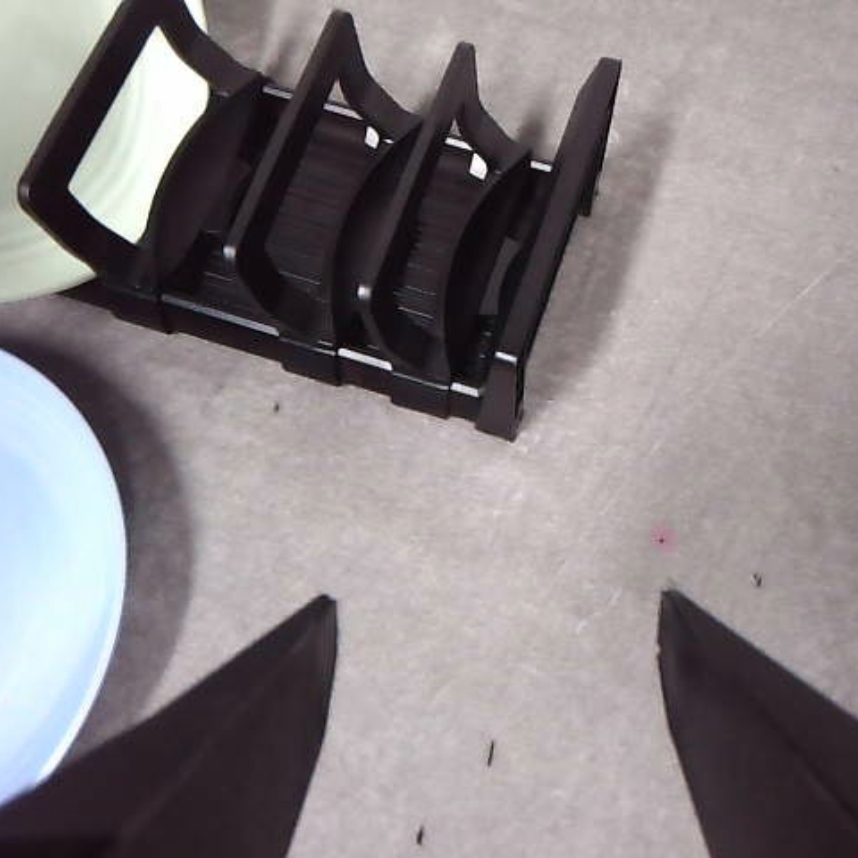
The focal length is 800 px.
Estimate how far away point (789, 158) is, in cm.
35.6
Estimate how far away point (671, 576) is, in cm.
30.1
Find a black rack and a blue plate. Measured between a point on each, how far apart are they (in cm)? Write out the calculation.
Black rack: pixel (440, 258), depth ≈ 33.1 cm
Blue plate: pixel (16, 535), depth ≈ 29.9 cm
Difference across the image ≈ 18.9 cm
Depth difference = 33.1 − 29.9 = 3.2 cm
Total distance = √(difference across the image² + depth difference²) = √(18.9² + 3.2²) = 19.2 cm
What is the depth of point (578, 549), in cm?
30.4
